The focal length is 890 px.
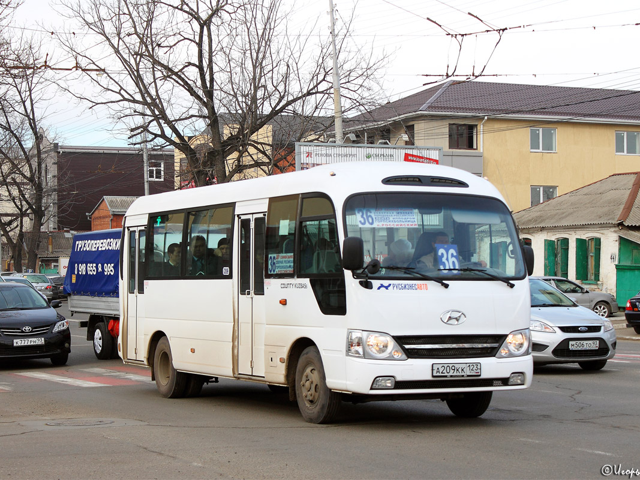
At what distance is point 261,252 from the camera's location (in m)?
10.7

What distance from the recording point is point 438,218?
942 cm

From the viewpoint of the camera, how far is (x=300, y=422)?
987 cm

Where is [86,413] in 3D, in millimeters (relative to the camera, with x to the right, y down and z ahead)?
(-2955, 2186, 11257)

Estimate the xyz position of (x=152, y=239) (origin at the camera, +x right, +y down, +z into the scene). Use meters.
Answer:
(-2.54, -0.01, 13.48)

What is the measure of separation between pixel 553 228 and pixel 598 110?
15127mm

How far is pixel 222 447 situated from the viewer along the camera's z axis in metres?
8.30

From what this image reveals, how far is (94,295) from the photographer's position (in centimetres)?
1981

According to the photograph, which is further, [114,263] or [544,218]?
[544,218]

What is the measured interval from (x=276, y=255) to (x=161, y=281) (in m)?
3.18

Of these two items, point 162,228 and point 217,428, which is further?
point 162,228

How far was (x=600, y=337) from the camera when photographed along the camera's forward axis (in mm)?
14950

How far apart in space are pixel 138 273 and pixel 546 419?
6.74 m

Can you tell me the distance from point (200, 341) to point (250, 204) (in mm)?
2099

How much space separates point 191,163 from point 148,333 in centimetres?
2177

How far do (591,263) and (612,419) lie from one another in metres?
28.3

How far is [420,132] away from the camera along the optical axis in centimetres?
4669

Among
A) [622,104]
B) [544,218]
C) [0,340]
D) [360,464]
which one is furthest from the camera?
[622,104]

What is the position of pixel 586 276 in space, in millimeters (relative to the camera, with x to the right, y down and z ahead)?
(11256, 1534, 37393)

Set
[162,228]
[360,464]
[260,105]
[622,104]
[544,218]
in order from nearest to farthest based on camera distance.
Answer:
[360,464]
[162,228]
[260,105]
[544,218]
[622,104]

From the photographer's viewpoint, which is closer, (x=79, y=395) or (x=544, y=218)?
(x=79, y=395)

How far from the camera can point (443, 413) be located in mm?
10623

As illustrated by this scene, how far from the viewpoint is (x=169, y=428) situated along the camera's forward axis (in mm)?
9646
